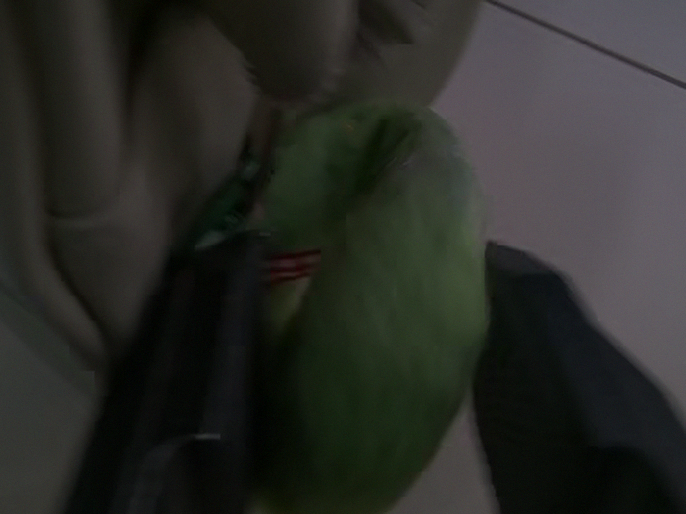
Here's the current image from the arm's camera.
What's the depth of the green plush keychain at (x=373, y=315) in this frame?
Relative to the camera, the green plush keychain at (x=373, y=315) sits at a depth of 6.6 cm.

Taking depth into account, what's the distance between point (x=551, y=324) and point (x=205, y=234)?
distance from point (x=551, y=324) to point (x=205, y=234) is roughly 5.0 cm

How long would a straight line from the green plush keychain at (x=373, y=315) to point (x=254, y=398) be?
Going straight from the green plush keychain at (x=373, y=315) to point (x=254, y=398) covers 1.7 cm.

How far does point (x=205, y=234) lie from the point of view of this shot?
Seen from the camera, point (x=205, y=234) lies at a depth of 9.2 cm.

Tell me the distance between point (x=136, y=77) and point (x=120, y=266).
Between point (x=136, y=77) and point (x=120, y=266), the distance is 2.2 cm.

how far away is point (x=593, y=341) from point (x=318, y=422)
As the crow flies, point (x=318, y=422) to point (x=593, y=341) is 3.0 cm.

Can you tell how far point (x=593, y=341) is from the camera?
Measured from the camera, point (x=593, y=341) is 6.9 cm away.

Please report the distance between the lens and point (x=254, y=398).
The depth of point (x=254, y=398) is 7.0 cm.

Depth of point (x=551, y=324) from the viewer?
The distance from the camera to point (x=551, y=324) is 6.8 cm.

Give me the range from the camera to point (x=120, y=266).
The z-distance from the camera to point (x=120, y=266) is 7.0 cm.

